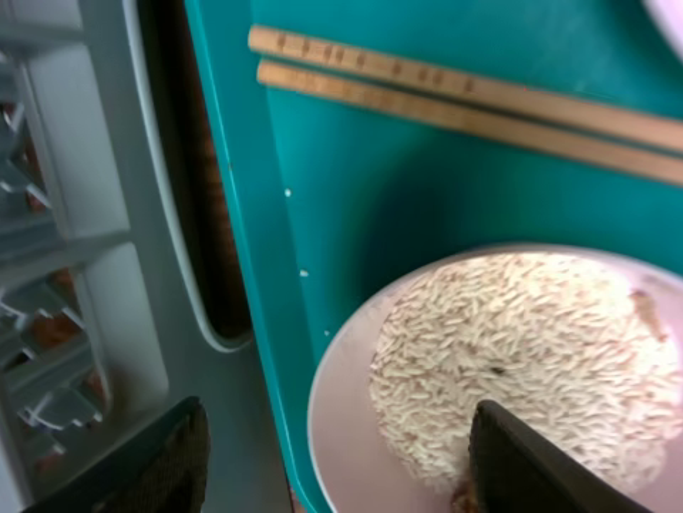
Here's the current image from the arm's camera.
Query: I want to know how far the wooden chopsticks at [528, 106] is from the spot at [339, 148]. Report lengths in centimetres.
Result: 6.0 centimetres
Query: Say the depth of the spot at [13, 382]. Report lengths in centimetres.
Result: 10.0 centimetres
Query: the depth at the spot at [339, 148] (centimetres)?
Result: 15.6 centimetres
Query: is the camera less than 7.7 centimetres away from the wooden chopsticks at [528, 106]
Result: nope
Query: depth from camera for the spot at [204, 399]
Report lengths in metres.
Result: 0.156 metres
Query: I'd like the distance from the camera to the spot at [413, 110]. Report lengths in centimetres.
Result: 14.2 centimetres
